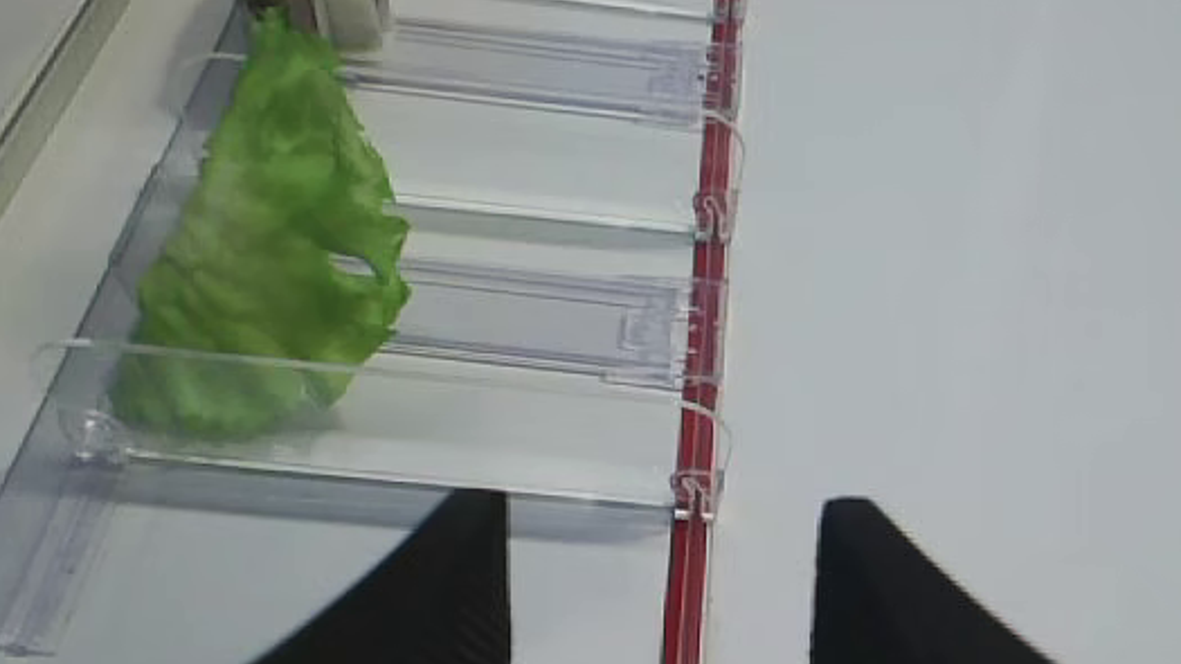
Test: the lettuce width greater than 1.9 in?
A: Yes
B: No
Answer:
A
